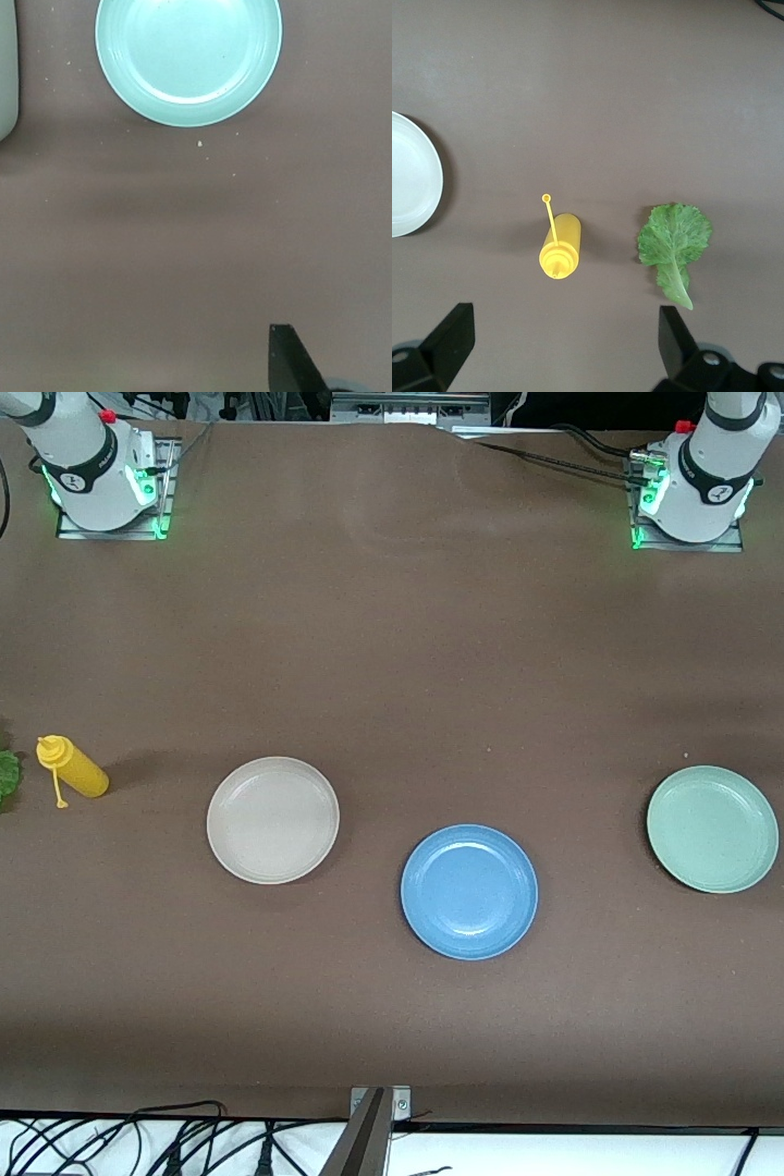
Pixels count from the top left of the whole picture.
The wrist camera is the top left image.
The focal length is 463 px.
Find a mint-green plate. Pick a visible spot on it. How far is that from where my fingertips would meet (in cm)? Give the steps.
Where the fingertips would meet: pixel (134, 334), depth ≈ 16.4 cm
Mint-green plate: pixel (188, 30), depth ≈ 50.7 cm
Ahead = object depth - fingertip depth = 50.7 - 16.4 = 34.3 cm
Right of the fingertips ≈ 3.8 cm
Down from the fingertips ≈ -20.5 cm
Total distance = sqrt(ahead^2 + right^2 + down^2) = sqrt(34.3^2 + 3.8^2 + (-20.5)^2) = 40.1 cm
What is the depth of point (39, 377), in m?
0.66
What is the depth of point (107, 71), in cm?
50.4
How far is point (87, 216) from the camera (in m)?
0.58
